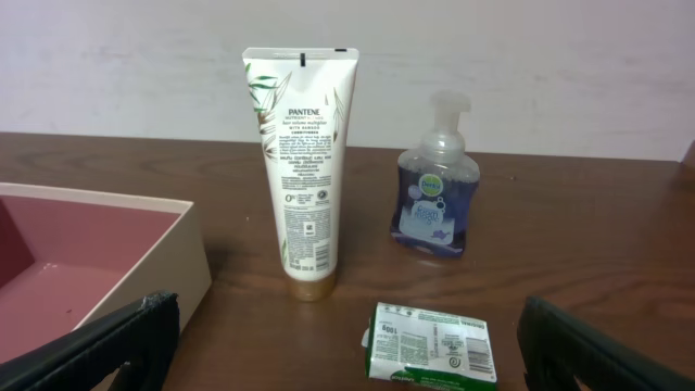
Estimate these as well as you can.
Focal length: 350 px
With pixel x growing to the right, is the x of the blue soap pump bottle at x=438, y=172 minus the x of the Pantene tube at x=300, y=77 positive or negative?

positive

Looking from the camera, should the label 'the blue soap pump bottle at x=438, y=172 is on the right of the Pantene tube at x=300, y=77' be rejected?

no

